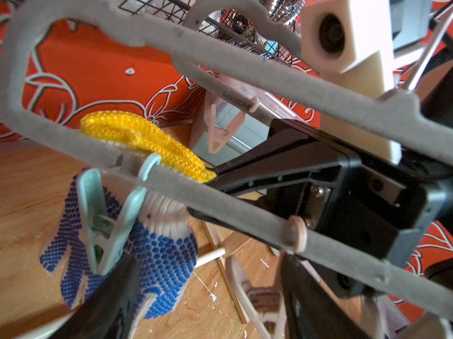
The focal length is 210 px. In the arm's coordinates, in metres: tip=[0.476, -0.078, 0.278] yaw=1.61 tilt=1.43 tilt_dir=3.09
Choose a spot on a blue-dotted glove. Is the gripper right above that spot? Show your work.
Blue-dotted glove: at (161, 244)
Going straight down, the gripper lands at: (148, 314)
Gap right in the image ≈ -0.014 m (measured in the arm's xy plane; from this camera angle, the point appears right of the landing spot)
Gap up in the image ≈ 0.019 m
Image right, in the arm's axes = (cos(yaw), sin(yaw)) = (cos(1.61), sin(1.61)) = (-0.039, 0.999)
Image up, in the arm's axes = (-sin(yaw), cos(yaw)) = (-0.999, -0.039)
Move = gap right · image right + gap up · image up = -0.014 · (-0.039, 0.999) + 0.019 · (-0.999, -0.039) = (-0.018, -0.015) m
Target = tip + move = (0.476, -0.078) + (-0.018, -0.015) = (0.458, -0.093) m
Distance to move = √((-0.018)² + (-0.015)²) = 0.023 m
Lined up (within 0.02 m)? 0.023 ≥ 0.02, so no
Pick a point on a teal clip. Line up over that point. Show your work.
Teal clip: at (109, 250)
Going straight down, the gripper lands at: (148, 314)
Gap right in the image ≈ -0.039 m
Gap up in the image ≈ 0.011 m
Image right, in the arm's axes = (cos(yaw), sin(yaw)) = (cos(1.61), sin(1.61)) = (-0.039, 0.999)
Image up, in the arm's axes = (-sin(yaw), cos(yaw)) = (-0.999, -0.039)
Move = gap right · image right + gap up · image up = -0.039 · (-0.039, 0.999) + 0.011 · (-0.999, -0.039) = (-0.009, -0.039) m
Target = tip + move = (0.476, -0.078) + (-0.009, -0.039) = (0.467, -0.117) m
Distance to move = √((-0.009)² + (-0.039)²) = 0.040 m
Lined up before moving (within 0.02 m)? 0.040 ≥ 0.02, so no
